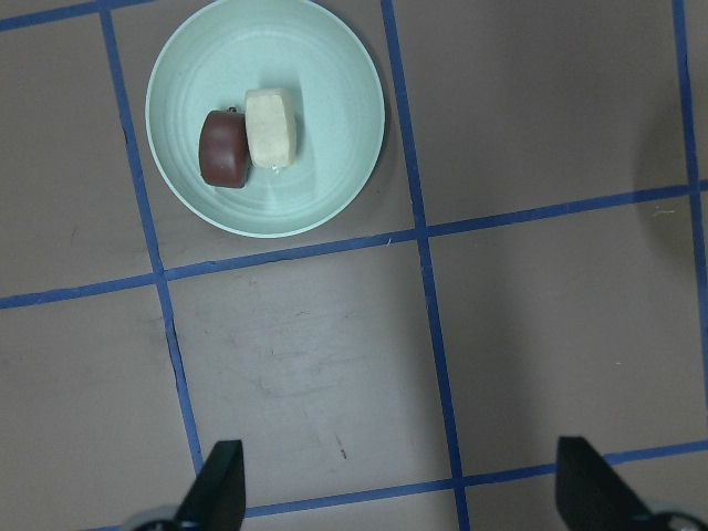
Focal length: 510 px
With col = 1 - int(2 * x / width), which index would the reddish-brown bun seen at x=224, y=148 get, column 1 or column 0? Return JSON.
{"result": "column 1"}
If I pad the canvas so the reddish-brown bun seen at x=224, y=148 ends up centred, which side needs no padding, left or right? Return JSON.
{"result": "right"}
